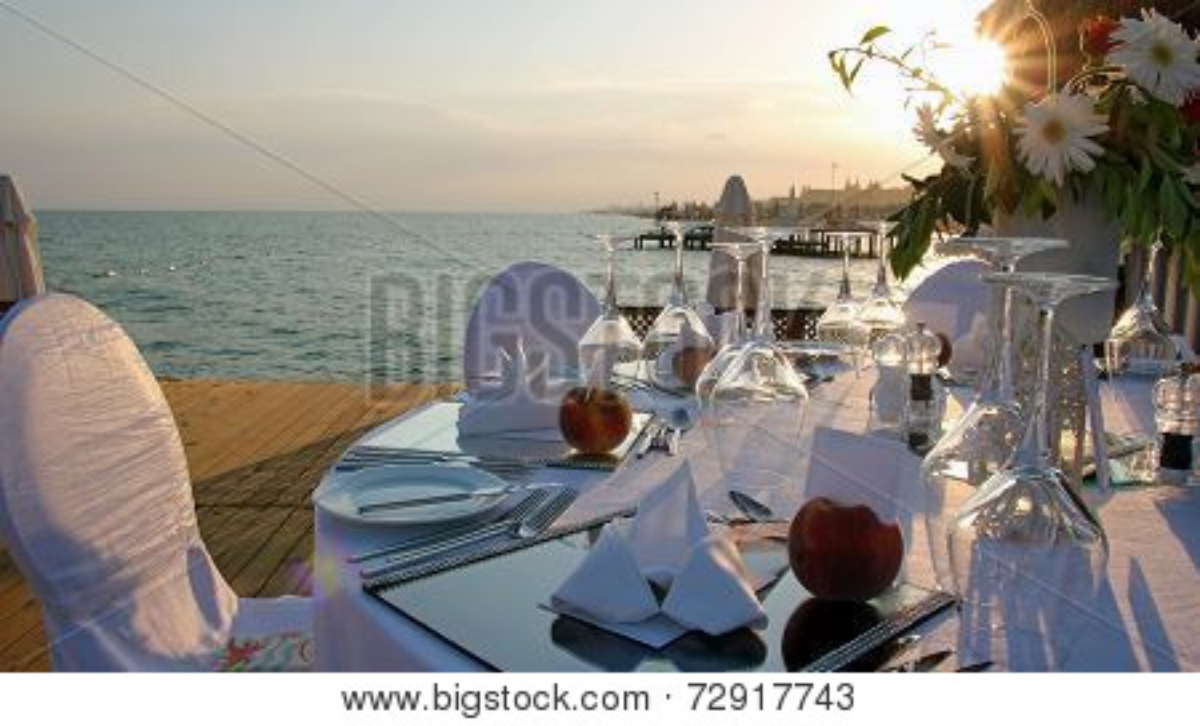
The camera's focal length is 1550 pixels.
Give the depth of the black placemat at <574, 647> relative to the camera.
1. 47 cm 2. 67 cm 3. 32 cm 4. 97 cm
4
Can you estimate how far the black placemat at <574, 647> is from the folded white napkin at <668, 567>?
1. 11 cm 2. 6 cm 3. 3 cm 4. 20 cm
1
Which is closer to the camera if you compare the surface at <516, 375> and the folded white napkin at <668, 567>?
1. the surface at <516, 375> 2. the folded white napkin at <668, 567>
2
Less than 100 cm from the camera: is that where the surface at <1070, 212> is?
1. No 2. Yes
1
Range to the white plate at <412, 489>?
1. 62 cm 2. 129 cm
2
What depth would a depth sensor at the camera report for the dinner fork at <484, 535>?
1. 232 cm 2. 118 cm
2
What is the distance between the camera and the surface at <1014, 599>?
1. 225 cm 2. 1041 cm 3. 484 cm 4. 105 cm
4
